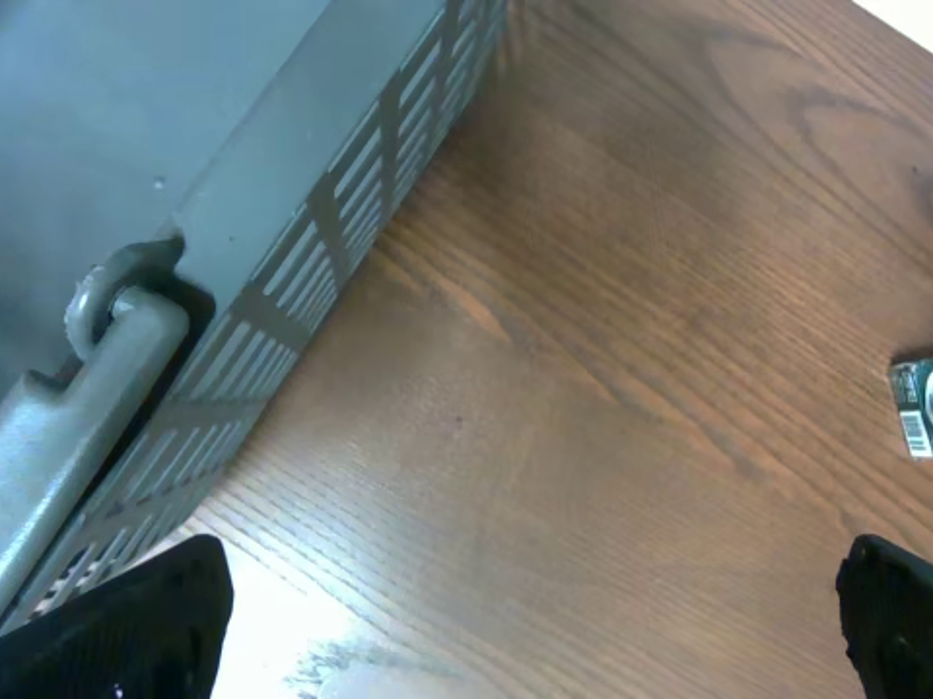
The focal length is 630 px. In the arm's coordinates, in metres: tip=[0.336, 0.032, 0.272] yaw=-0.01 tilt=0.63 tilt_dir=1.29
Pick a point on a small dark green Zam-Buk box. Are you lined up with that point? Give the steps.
Small dark green Zam-Buk box: at (924, 377)
Going straight down, the gripper lands at: (435, 478)
Error right in the picture ≈ 0.310 m
Error up in the picture ≈ 0.064 m
Picture right, in the arm's axes = (cos(yaw), sin(yaw)) = (cos(-0.01), sin(-0.01)) = (1.000, -0.010)
Picture up, in the arm's axes = (-sin(yaw), cos(yaw)) = (0.010, 1.000)
Move = error right × picture right + error up × picture up = 0.310 × (1.000, -0.010) + 0.064 × (0.010, 1.000) = (0.311, 0.061) m
New position = tip + move = (0.336, 0.032) + (0.311, 0.061) = (0.647, 0.093) m
Distance to move = √(0.311² + 0.061²) = 0.317 m
Lined up (within 0.02 m)? 0.317 ≥ 0.02, so no
